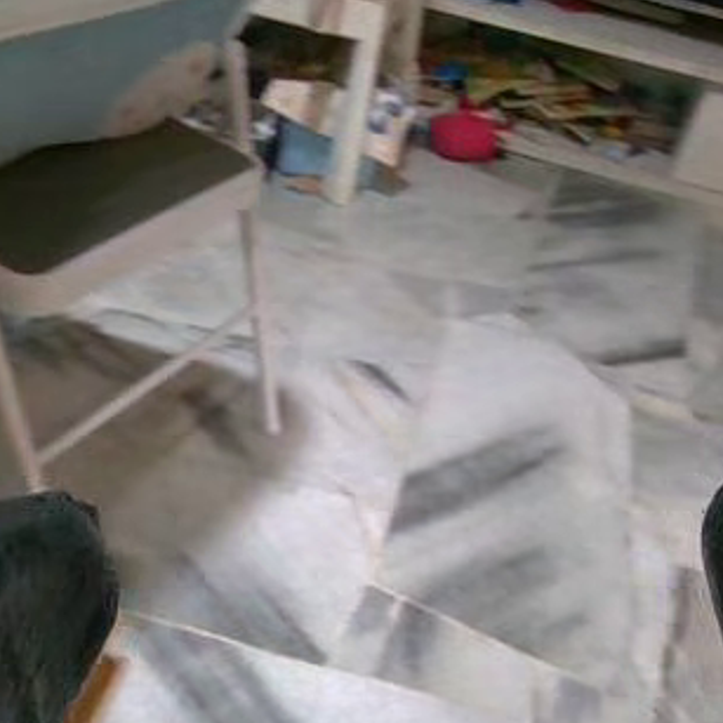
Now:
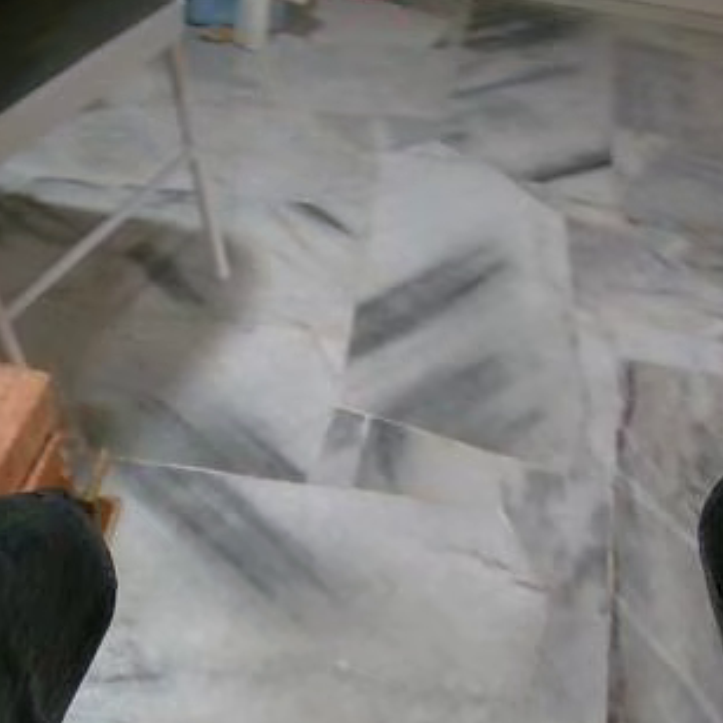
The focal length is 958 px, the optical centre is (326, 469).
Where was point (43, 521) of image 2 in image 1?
on the gripper
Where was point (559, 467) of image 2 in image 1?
[597, 680]
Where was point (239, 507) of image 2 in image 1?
[249, 684]
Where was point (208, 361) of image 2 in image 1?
[242, 519]
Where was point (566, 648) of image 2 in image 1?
out of view
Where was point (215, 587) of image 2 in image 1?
out of view
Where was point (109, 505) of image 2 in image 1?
[114, 664]
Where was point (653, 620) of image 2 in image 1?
out of view
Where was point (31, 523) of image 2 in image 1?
on the gripper
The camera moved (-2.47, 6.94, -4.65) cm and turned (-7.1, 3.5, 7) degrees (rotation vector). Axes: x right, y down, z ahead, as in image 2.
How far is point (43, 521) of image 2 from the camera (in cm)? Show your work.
In image 1: it moves with the camera, so can't triangulate
Depth by eye ≈ 8.9 cm
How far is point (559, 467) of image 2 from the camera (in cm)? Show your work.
In image 1: (597, 680)
Lens distortion: small
Without the rotation = (597, 680) rotated by (7.1, -3.5, -7) degrees = (547, 526)
Shift in y = 526 - 467 = 59 px
Pixels from centre = 526 - 469 = 57 px
Depth = (focal length · move down - pixels from centre · move ahead) / shift = (958 · 6.94 - 57 · (-4.65)) / 59 = (6648.52 - (-265.05)) / 59 = 6913.57 / 59 = 117.2 cm
